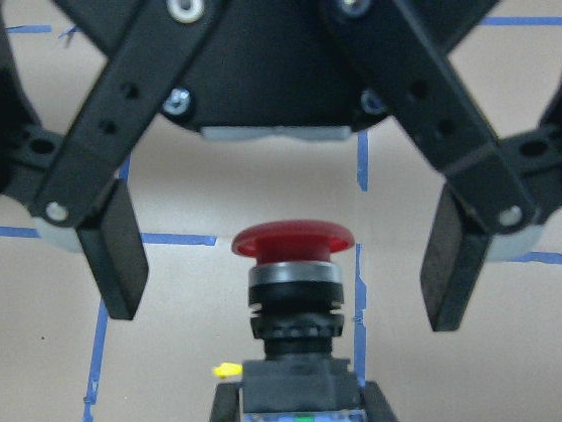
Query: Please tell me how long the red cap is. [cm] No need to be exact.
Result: 4 cm
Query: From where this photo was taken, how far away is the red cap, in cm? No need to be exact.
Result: 14 cm
